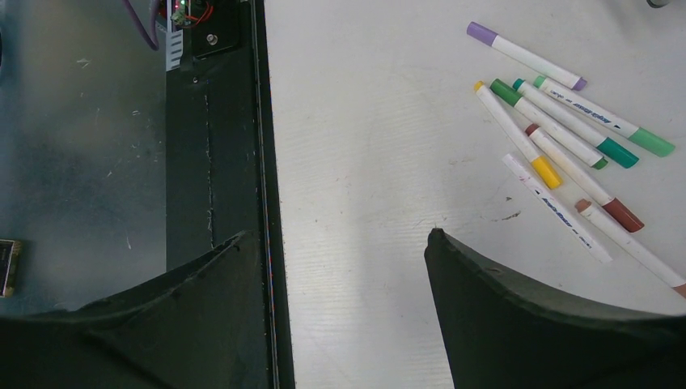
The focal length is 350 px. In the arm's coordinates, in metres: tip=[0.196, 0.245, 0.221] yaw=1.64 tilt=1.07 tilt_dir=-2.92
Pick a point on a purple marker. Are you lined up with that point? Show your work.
Purple marker: at (510, 49)
Spot straight below the gripper: (402, 248)
Gap right in the picture ≈ 0.113 m
Gap up in the picture ≈ 0.190 m
Picture right, in the arm's axes = (cos(yaw), sin(yaw)) = (cos(1.64), sin(1.64)) = (-0.069, 0.998)
Picture up, in the arm's axes = (-sin(yaw), cos(yaw)) = (-0.998, -0.069)
Move = gap right × picture right + gap up × picture up = 0.113 × (-0.069, 0.998) + 0.190 × (-0.998, -0.069) = (-0.197, 0.100) m
Goal = tip + move = (0.196, 0.245) + (-0.197, 0.100) = (-0.001, 0.345) m
Distance to move = √((-0.197)² + 0.100²) = 0.221 m
Lined up (within 0.02 m)? 0.221 ≥ 0.02, so no
